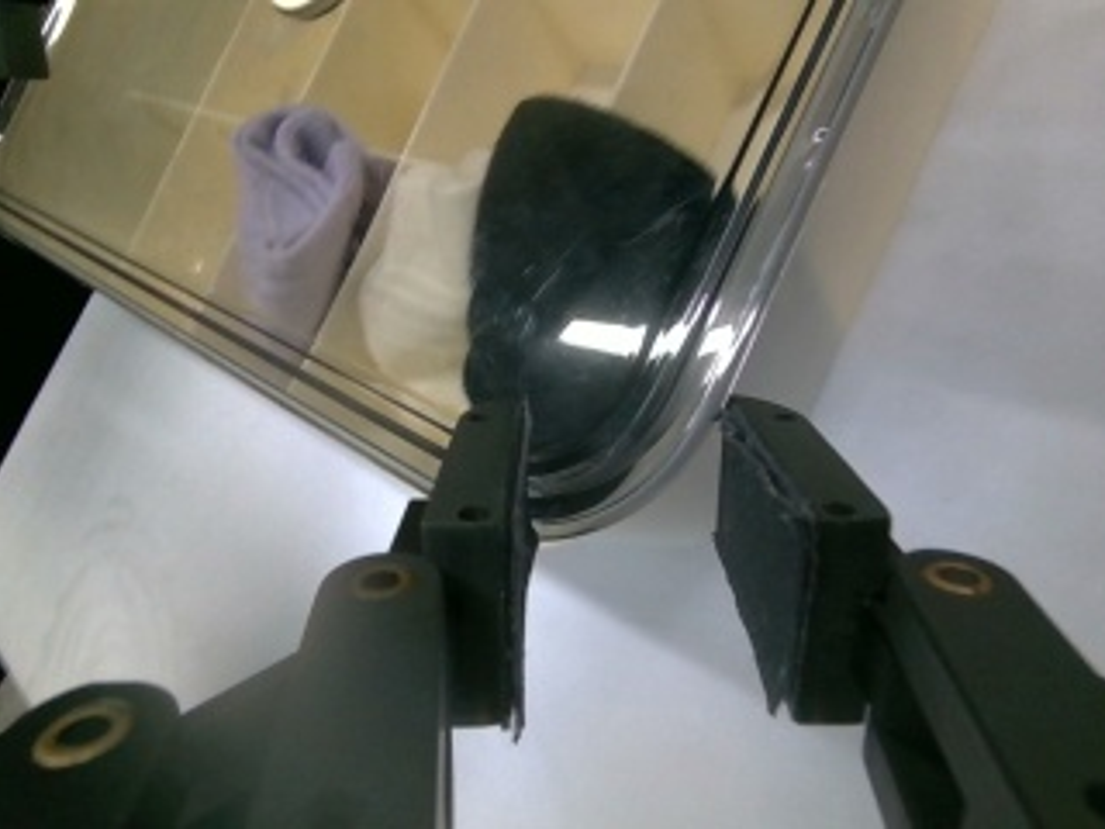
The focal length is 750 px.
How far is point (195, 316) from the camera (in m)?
0.183
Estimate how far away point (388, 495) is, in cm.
23.6
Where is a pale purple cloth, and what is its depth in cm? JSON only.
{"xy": [312, 177], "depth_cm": 19.2}
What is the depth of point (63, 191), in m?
0.270
